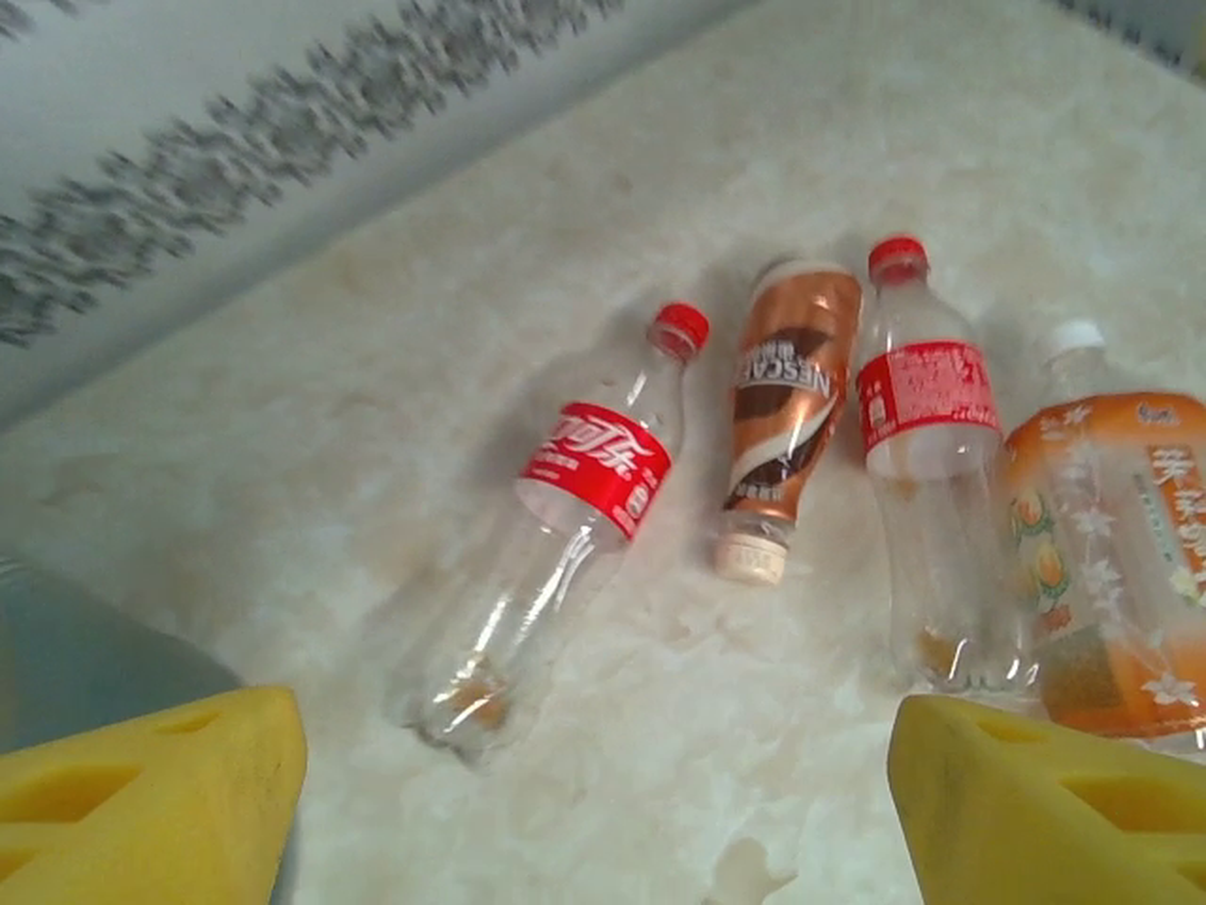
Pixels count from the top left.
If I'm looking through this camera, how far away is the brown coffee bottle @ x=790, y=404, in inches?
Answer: About 13.8 inches.
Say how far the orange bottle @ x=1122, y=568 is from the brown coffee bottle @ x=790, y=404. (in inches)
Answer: About 5.8 inches.
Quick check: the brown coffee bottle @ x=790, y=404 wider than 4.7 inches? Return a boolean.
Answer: False
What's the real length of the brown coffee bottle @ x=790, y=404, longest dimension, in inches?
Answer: About 6.3 inches.
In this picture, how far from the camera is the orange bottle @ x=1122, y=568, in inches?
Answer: About 11.3 inches.
